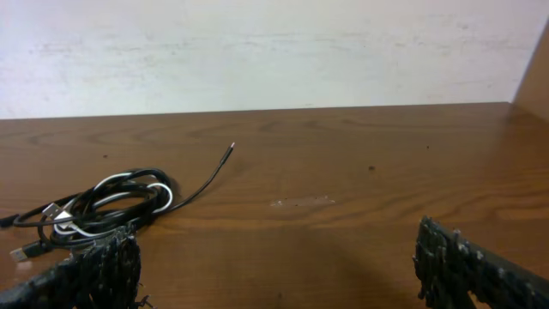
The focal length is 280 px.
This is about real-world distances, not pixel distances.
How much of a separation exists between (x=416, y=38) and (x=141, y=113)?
0.575 m

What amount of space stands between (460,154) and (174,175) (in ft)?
1.416

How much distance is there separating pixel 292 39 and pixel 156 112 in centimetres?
32.2

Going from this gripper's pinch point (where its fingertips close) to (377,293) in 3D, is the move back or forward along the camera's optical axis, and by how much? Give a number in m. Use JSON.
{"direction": "forward", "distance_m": 0.149}

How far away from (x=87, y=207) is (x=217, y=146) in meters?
0.207

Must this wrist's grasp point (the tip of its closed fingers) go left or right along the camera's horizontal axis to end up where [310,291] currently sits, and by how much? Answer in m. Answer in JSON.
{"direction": "right", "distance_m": 0.035}

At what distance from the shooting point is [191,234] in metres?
0.312

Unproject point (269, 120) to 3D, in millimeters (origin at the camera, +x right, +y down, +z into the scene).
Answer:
(-4, -64, 553)

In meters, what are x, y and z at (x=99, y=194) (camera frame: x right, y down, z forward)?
(-0.220, 0.053, 0.353)

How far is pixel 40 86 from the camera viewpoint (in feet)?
1.850

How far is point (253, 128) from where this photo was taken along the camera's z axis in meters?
0.526

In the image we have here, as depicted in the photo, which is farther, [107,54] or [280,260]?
[107,54]

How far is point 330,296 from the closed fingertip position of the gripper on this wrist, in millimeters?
182

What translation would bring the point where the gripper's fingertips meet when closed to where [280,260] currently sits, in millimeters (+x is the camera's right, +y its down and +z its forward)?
(8, 73, 183)

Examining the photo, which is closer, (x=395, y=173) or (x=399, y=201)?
(x=399, y=201)

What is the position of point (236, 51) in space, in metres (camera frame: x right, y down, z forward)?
(-0.068, -0.196, 0.534)

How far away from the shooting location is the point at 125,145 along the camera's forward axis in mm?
495

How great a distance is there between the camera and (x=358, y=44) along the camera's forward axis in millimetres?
530

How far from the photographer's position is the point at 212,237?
30.8 cm

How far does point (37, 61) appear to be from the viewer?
0.538 m

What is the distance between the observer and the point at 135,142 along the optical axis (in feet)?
1.659

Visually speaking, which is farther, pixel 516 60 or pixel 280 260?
pixel 516 60

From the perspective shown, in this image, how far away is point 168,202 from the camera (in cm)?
33.7

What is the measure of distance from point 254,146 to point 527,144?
1.425 ft

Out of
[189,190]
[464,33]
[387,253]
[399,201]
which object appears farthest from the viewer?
[464,33]

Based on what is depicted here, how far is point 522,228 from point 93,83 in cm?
72.2

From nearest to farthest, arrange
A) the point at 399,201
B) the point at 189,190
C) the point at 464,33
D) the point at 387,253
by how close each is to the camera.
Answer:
the point at 387,253 → the point at 399,201 → the point at 189,190 → the point at 464,33
